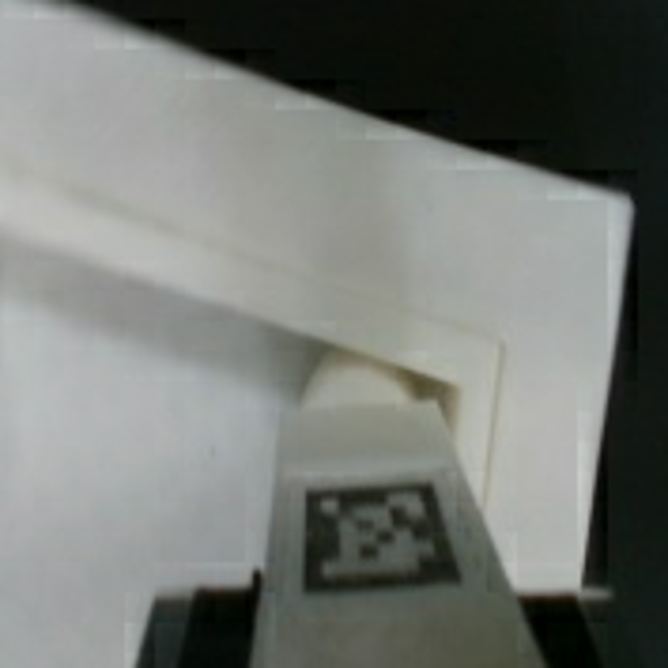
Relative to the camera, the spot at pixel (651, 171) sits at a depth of 14.0 cm.
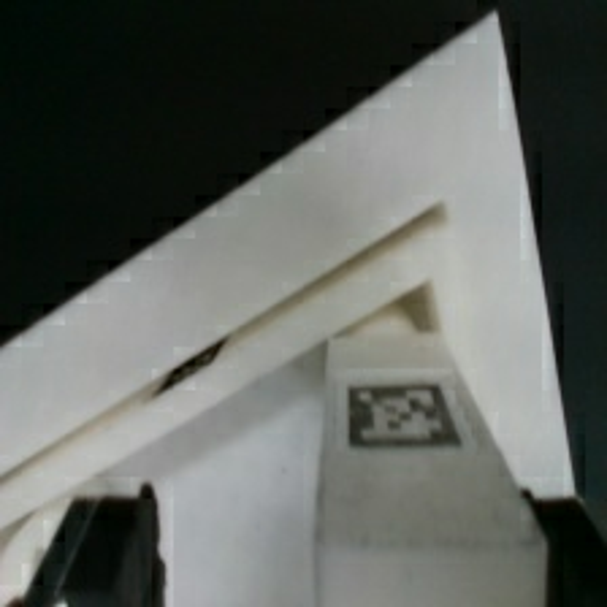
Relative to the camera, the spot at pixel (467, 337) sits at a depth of 11.6 cm.
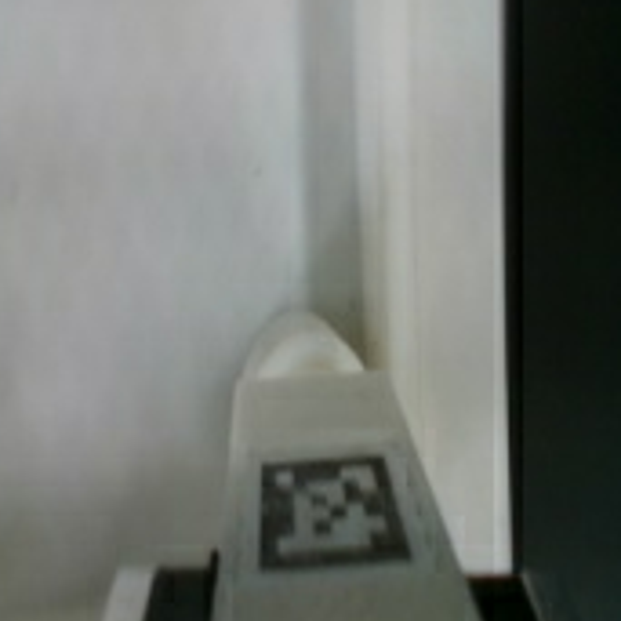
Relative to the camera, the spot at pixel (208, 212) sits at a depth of 14.5 cm.
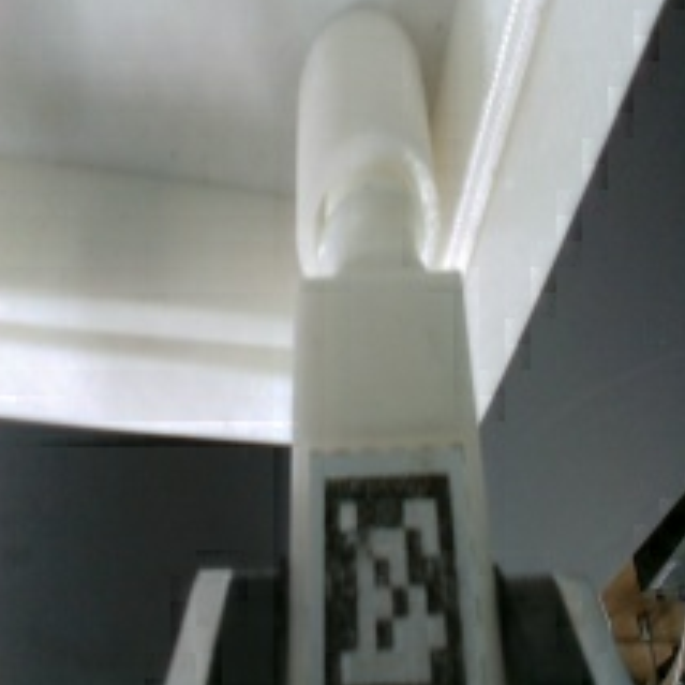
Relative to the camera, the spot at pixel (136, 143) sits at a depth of 13.3 cm.
